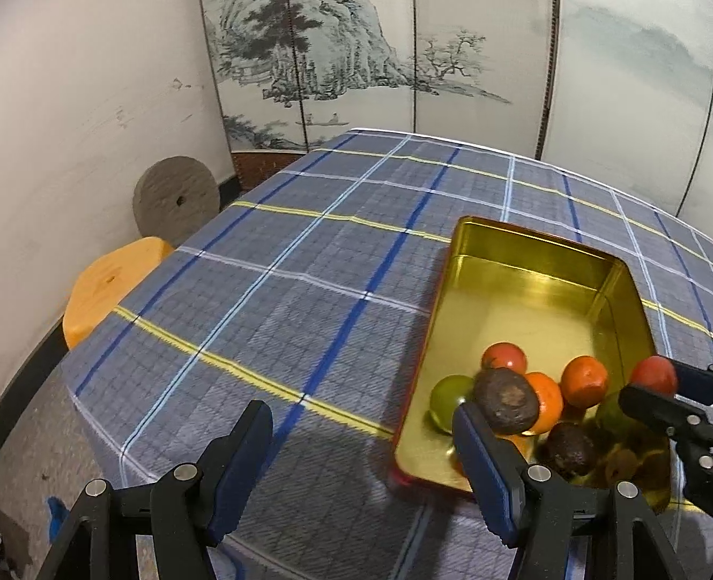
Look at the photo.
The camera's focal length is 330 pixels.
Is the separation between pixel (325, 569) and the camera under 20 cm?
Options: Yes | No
Yes
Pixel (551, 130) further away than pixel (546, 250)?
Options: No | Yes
Yes
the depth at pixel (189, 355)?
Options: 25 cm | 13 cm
25 cm
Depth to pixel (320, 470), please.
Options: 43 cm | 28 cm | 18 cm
18 cm
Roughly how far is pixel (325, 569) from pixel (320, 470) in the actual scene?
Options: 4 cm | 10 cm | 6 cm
6 cm
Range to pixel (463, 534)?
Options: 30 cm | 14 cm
14 cm
